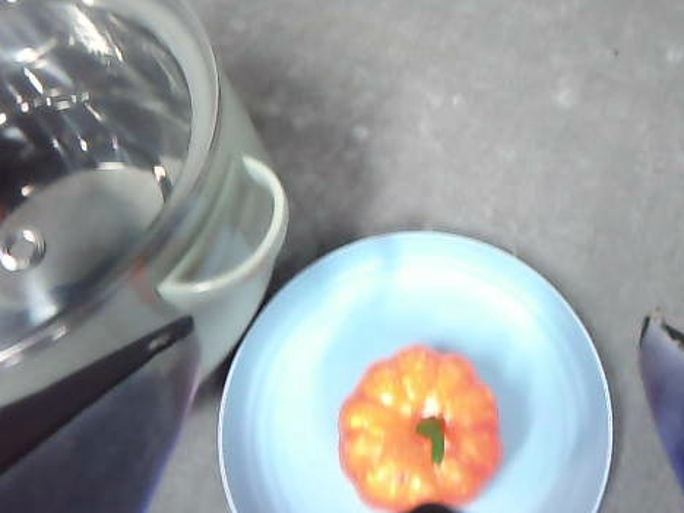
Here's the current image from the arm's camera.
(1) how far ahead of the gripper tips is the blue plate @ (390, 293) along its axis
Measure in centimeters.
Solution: Roughly 22.8 centimeters.
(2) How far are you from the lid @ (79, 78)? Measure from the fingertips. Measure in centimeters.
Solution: I'd put it at 30.8 centimeters.
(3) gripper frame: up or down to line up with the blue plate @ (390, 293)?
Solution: Go down.
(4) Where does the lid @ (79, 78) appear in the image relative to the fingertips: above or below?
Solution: The lid @ (79, 78) appears above the fingertips in the image.
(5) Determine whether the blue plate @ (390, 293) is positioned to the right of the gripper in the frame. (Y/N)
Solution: N.
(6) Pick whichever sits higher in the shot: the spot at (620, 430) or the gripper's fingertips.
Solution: In the shot, the gripper's fingertips appear higher than the spot at (620, 430).
